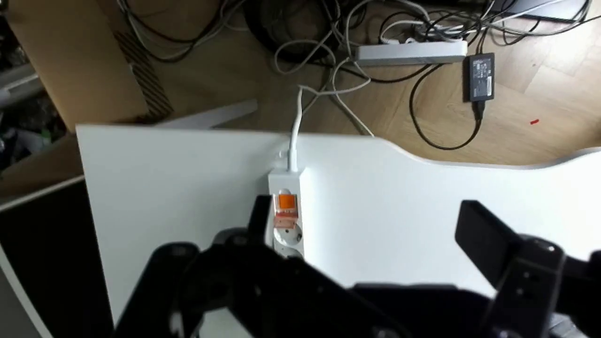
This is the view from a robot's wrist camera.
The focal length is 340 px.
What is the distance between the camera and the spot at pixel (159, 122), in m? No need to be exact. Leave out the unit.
1.20
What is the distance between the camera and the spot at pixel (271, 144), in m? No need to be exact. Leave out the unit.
0.48
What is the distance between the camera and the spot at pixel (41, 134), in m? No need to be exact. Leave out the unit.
1.00
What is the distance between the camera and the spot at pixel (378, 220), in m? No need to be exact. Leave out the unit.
0.48
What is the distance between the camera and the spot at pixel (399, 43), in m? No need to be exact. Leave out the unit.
1.00
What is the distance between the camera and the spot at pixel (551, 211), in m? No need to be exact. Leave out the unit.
0.43
